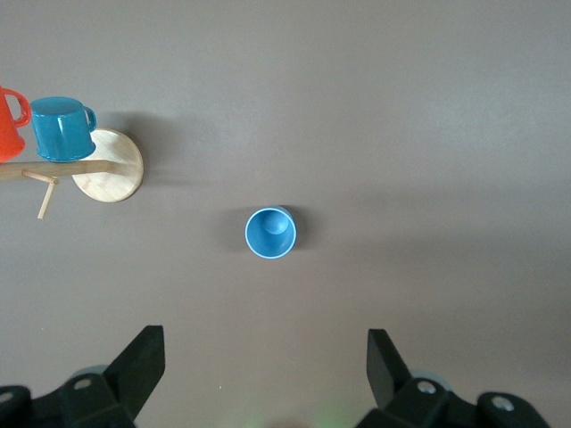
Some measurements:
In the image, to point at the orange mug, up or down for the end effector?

up

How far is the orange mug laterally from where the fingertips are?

left: 29 centimeters

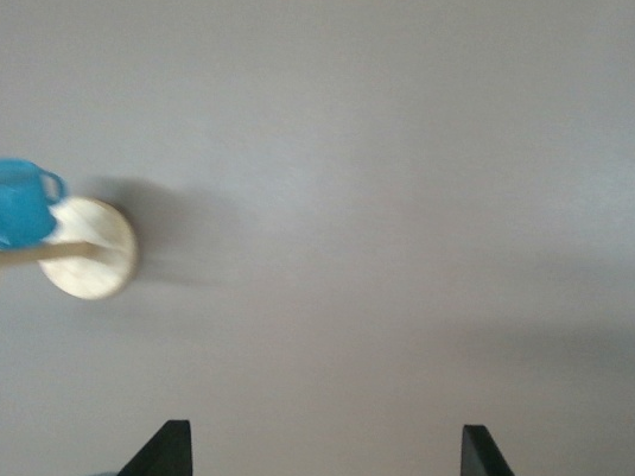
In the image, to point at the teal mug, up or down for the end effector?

up

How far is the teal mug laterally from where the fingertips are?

left: 32 centimeters

